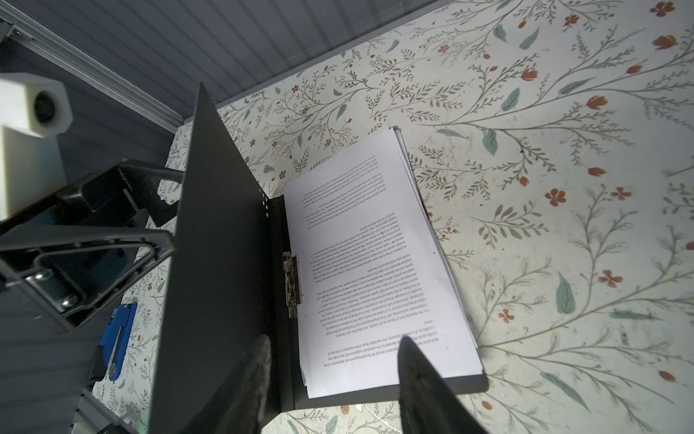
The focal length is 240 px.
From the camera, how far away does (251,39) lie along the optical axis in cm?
53.8

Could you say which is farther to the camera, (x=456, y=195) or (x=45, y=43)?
(x=45, y=43)

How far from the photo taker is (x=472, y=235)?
0.903 ft

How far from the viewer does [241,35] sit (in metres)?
0.53

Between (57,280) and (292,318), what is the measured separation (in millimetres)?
263

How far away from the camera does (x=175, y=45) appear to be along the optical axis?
57.2 centimetres

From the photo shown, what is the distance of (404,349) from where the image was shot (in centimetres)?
8.7

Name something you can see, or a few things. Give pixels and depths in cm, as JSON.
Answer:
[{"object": "metal clip", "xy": [292, 286], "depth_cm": 37.5}]

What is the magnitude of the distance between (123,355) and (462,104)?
823mm

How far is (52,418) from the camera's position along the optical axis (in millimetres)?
564

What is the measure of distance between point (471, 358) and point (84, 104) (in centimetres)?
97.7

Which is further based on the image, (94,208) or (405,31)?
(405,31)

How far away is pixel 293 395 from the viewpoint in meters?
0.33

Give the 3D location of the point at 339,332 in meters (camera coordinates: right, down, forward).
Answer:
(0.007, 0.148, 0.318)

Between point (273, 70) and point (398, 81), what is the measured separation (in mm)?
359

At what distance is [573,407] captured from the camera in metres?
0.20

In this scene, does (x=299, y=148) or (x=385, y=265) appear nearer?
(x=385, y=265)

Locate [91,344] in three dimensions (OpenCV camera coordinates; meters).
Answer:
(-0.625, 0.320, 0.625)
